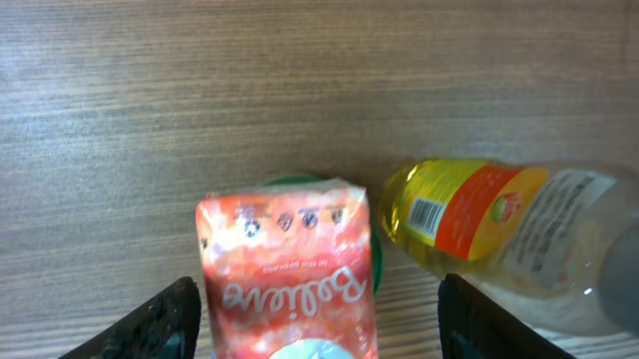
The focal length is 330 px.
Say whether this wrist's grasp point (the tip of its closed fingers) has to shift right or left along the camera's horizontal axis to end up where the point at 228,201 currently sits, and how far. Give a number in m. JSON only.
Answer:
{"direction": "left", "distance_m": 0.025}

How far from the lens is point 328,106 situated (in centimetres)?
21.0

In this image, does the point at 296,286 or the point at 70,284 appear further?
the point at 70,284

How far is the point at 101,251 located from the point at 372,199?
0.571 feet

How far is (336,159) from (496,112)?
118 millimetres

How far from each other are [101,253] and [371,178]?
0.18 meters

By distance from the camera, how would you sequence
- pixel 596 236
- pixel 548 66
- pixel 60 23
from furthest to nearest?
pixel 548 66 > pixel 60 23 > pixel 596 236

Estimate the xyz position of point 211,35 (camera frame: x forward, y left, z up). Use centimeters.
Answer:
(19.9, 6.8, 9.0)

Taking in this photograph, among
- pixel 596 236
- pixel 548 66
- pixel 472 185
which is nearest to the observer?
pixel 596 236

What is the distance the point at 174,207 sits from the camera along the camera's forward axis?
202 millimetres

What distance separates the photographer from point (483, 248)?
114 mm

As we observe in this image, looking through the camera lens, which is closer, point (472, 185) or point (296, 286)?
point (296, 286)

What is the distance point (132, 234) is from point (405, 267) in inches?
7.08

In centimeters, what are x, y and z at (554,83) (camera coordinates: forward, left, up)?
(23.0, -16.8, 7.0)

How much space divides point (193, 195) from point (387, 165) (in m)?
0.13

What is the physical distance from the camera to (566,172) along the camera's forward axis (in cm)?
10.2

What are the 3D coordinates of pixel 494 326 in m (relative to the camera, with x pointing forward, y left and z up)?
(0.069, -0.037, -0.032)

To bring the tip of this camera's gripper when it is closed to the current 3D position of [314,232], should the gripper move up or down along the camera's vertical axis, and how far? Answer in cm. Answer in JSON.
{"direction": "up", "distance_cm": 1.9}

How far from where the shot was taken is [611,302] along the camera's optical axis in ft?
0.27

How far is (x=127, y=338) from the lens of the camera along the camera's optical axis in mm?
63

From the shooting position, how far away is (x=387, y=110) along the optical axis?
0.706 feet

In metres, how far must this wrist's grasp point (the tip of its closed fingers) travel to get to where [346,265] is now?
0.01

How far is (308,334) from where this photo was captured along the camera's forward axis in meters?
0.09

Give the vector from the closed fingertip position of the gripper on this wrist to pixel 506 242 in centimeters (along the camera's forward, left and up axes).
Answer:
(1.0, -6.2, 1.3)

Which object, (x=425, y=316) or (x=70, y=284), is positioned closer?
(x=70, y=284)

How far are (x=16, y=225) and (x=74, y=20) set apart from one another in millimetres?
127

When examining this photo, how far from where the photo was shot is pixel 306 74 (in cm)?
20.7
